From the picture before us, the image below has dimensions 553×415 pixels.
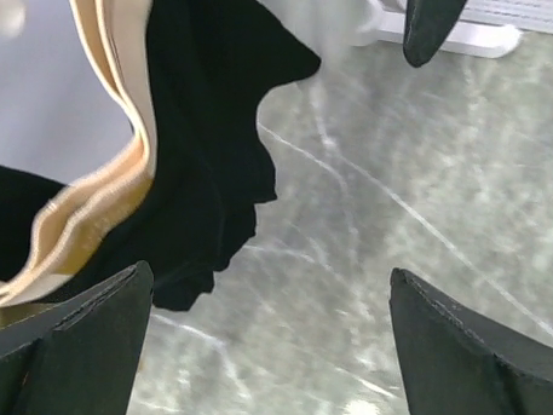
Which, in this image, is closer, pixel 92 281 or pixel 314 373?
pixel 92 281

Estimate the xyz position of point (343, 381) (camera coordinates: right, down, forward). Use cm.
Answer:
(6.6, 17.4, 46.5)

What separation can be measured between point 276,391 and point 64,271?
336mm

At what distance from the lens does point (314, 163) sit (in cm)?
56.5

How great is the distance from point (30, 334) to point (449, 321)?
0.084 m

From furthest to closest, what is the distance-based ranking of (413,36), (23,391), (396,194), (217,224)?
(396,194), (217,224), (413,36), (23,391)

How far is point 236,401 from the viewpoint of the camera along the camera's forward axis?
490 mm

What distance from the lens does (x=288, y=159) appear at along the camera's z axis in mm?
578

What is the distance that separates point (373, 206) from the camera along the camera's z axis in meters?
0.522

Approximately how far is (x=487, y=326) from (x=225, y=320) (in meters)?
0.455

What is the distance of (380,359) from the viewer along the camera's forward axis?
0.461 metres

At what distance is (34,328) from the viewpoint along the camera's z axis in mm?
94

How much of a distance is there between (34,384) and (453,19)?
0.518 feet

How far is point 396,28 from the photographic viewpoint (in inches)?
22.77

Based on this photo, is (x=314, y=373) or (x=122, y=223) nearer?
(x=122, y=223)

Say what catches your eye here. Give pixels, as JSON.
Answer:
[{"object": "underwear", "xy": [206, 144]}]

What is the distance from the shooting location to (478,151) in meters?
0.508

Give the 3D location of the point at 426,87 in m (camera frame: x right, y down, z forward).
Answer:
(0.177, -0.141, 0.556)
